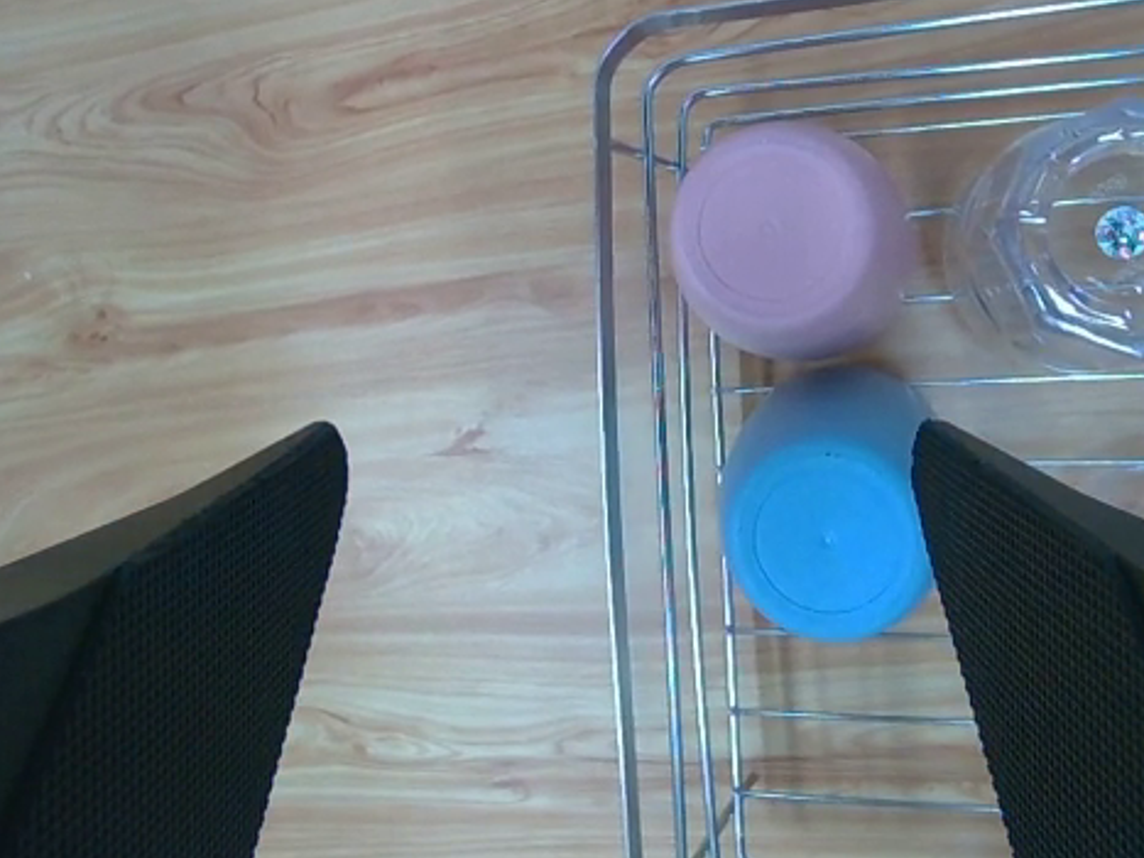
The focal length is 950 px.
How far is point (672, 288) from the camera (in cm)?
38.2
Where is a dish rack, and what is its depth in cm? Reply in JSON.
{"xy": [790, 768], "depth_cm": 36.9}
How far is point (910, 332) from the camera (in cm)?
35.9
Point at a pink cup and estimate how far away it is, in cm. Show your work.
Position in the image: (790, 241)
Endpoints: (762, 125), (817, 357)
Span in pixels = √((817 - 762)² + (357 - 125)²) = 238 px
Actual span ≈ 6.1 cm
Distance from the camera = focal length · actual span / span in pixels = 950 · 6.1 / 238 = 24.3 cm
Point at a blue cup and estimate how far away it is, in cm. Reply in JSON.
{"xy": [824, 535], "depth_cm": 23.8}
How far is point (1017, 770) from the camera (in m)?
0.107
